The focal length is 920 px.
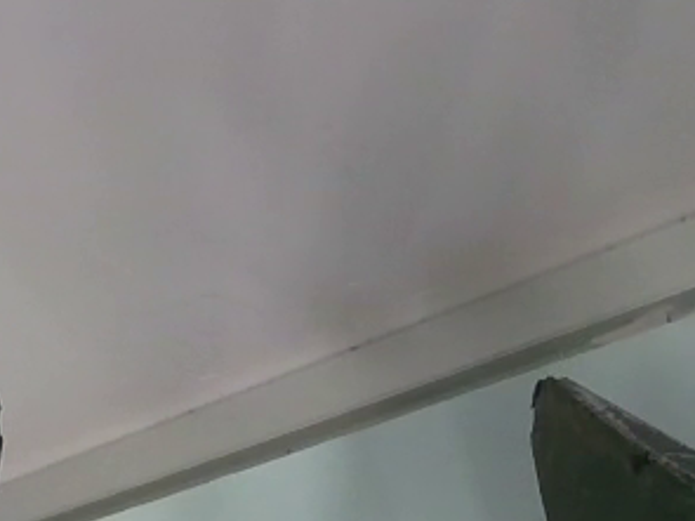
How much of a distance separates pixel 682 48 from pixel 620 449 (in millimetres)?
117

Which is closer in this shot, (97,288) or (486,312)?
(97,288)

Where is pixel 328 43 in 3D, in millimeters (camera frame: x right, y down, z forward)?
(-4, -43, 184)

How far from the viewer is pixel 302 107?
0.652 ft

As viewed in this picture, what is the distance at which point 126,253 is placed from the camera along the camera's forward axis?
23.6 cm

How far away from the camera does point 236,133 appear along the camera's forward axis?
0.666 feet

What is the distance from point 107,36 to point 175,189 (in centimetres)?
5.1

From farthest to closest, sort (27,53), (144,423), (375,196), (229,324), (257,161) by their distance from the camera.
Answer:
1. (144,423)
2. (229,324)
3. (375,196)
4. (257,161)
5. (27,53)

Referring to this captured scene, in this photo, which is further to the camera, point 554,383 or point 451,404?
point 451,404

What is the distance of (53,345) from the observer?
0.275m

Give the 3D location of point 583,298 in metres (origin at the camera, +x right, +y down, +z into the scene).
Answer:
(0.067, 0.011, 0.269)

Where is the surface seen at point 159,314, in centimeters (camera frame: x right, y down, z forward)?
(-5.6, 1.6, 26.8)

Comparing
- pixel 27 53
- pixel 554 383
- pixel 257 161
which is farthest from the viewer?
pixel 257 161

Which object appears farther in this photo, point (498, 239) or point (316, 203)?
point (498, 239)

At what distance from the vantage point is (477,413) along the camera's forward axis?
26.4cm

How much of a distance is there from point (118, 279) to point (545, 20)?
129mm

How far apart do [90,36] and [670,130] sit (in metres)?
0.137

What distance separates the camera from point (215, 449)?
31.6 centimetres

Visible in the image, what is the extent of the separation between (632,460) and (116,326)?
190 mm

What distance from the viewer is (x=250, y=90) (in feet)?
0.629

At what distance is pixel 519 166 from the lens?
0.230m

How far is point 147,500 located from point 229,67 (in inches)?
7.51

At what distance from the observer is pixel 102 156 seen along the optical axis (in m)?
0.202
